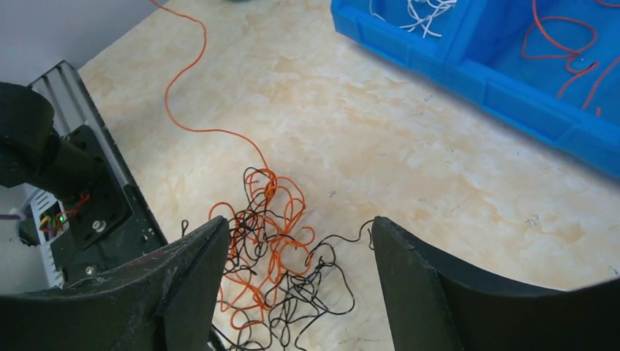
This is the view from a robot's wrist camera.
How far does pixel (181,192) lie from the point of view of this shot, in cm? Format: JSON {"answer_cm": 36.9}
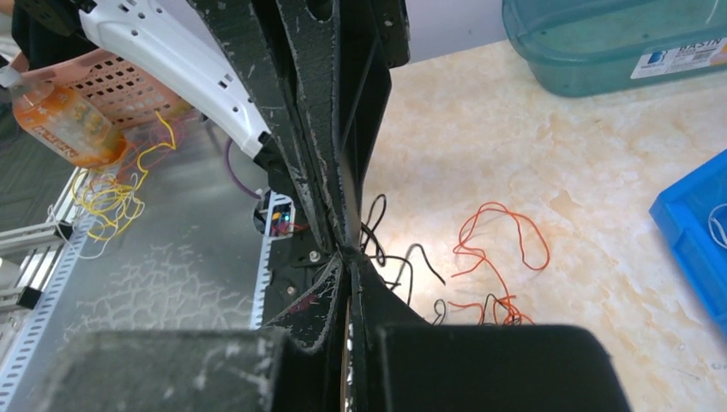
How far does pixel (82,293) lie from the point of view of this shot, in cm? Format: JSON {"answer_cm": 54.8}
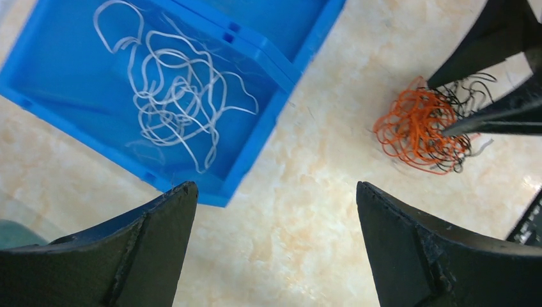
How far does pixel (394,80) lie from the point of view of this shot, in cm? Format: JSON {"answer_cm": 34.1}
